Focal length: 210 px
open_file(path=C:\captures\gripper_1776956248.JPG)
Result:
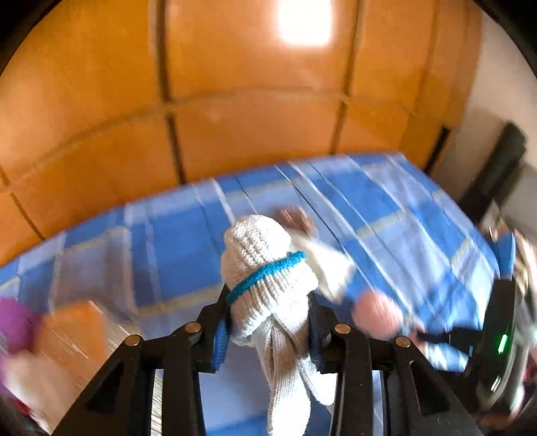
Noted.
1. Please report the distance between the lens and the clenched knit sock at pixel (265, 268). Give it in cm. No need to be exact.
Somewhere near 9 centimeters.
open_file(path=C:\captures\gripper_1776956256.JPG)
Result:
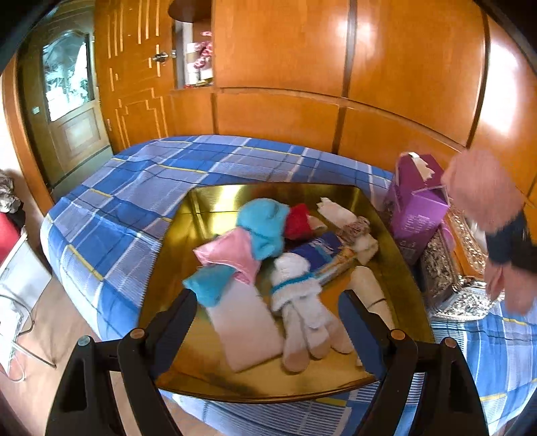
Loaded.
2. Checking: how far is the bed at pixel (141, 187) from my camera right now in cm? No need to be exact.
I'd estimate 40 centimeters.
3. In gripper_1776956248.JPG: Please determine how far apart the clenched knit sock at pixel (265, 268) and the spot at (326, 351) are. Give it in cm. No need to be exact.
Roughly 4 centimeters in a straight line.
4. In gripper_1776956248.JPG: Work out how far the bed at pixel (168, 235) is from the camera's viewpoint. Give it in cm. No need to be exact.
I'd estimate 29 centimeters.
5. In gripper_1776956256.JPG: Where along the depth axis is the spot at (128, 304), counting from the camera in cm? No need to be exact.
About 21 centimeters from the camera.
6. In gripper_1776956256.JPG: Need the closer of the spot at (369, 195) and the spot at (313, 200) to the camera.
The spot at (313, 200) is in front.
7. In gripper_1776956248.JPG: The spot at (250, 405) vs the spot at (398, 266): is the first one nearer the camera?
yes
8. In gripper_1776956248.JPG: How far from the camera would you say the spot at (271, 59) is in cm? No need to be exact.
About 27 centimeters.
